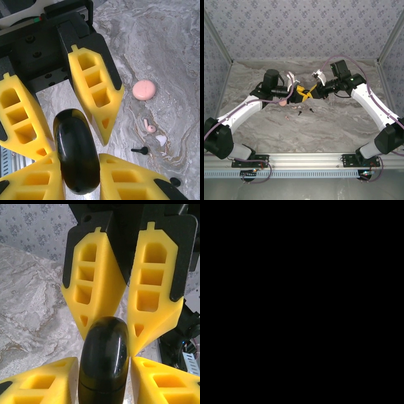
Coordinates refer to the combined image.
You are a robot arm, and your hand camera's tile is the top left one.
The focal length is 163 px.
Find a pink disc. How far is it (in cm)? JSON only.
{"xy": [144, 90], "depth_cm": 36.1}
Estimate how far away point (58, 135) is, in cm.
8.4
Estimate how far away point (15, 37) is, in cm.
10.0
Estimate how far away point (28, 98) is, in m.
0.097
